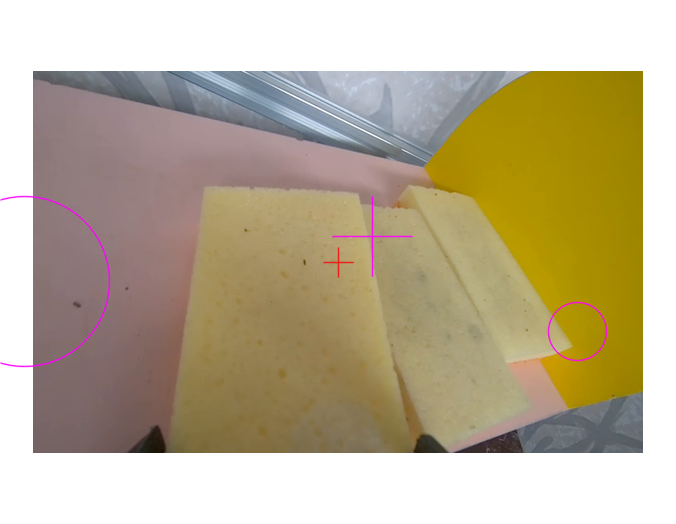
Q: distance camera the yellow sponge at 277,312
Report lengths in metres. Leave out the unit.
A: 0.105
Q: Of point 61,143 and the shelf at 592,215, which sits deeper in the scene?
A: shelf at 592,215
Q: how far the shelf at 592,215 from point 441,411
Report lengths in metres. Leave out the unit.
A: 0.152
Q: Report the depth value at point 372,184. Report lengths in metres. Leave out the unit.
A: 0.247
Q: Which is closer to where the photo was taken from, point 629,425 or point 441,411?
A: point 441,411
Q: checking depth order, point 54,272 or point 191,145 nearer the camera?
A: point 54,272
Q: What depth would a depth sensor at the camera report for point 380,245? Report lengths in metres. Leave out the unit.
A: 0.174
